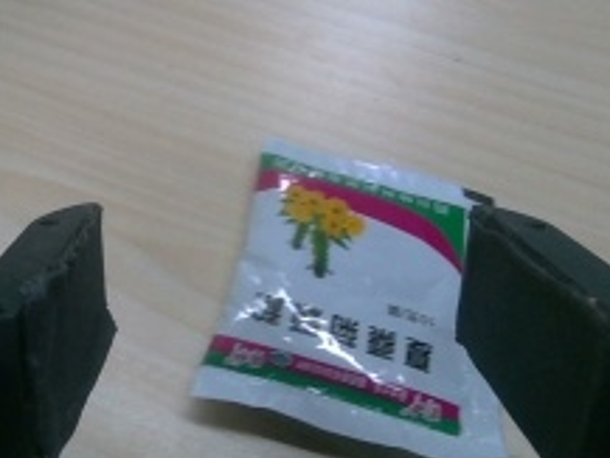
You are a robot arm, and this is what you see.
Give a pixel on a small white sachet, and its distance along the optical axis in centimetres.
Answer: x=349, y=302, 14.7cm
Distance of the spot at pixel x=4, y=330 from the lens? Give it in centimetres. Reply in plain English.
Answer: The depth is 6.3cm.
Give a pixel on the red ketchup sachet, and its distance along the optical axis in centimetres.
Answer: I'd need a view that shows the red ketchup sachet, and this one doesn't.
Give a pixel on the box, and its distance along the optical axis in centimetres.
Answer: This photo doesn't show any box.
